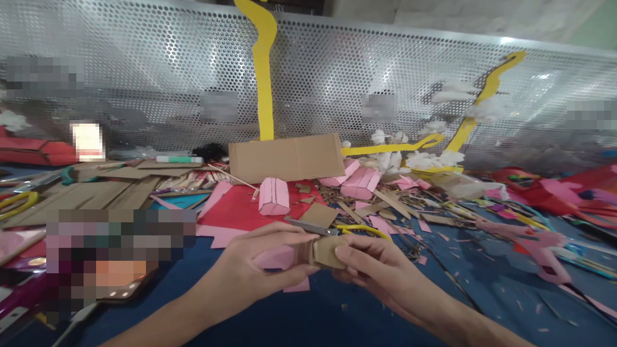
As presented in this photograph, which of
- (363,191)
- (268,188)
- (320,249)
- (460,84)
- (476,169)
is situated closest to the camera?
(320,249)

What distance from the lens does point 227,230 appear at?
302 mm

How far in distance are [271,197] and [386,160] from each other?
43.4 cm

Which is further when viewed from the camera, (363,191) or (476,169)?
(476,169)

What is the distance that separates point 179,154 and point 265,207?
1.406 ft

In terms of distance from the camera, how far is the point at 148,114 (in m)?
0.534

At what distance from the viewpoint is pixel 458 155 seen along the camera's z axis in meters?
0.543

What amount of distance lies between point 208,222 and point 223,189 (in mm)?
126

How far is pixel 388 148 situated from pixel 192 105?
2.275 ft

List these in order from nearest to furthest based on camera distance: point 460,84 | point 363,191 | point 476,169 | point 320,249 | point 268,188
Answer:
point 320,249, point 268,188, point 363,191, point 460,84, point 476,169

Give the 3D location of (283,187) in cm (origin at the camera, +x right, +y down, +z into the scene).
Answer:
(-6.3, 4.6, 40.0)

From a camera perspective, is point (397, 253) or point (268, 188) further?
point (268, 188)

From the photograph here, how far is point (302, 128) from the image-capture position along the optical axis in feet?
1.717

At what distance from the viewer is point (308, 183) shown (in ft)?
1.602

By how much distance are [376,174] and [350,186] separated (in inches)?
4.20

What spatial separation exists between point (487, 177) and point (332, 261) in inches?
33.53

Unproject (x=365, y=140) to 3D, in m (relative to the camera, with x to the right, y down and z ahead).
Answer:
(0.189, -0.148, 0.562)

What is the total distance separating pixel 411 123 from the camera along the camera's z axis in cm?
54.1

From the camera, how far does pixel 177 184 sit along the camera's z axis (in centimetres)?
38.9

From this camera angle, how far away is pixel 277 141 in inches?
18.28

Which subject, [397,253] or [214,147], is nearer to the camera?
[397,253]

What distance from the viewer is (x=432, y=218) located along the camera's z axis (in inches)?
16.11

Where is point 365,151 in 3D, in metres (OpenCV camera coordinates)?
(0.183, -0.096, 0.540)
